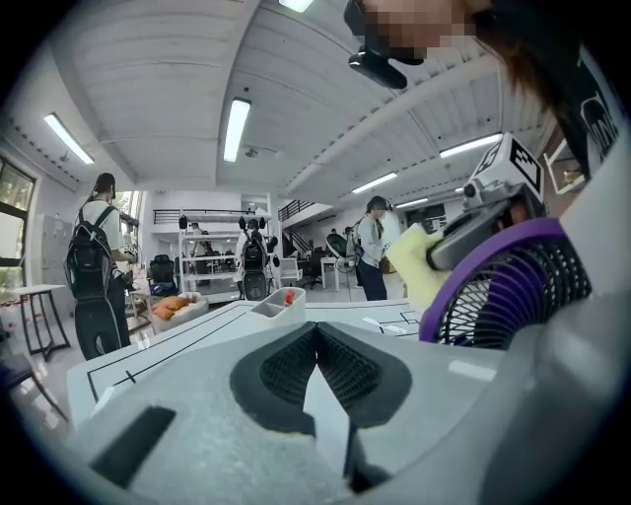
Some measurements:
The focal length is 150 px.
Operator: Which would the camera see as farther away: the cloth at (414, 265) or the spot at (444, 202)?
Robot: The spot at (444, 202).
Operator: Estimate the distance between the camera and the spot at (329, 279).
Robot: 437 cm.
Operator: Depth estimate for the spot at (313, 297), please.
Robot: 313 cm.
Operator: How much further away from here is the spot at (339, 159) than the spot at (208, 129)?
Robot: 134 cm.
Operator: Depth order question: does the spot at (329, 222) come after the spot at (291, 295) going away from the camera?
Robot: Yes.
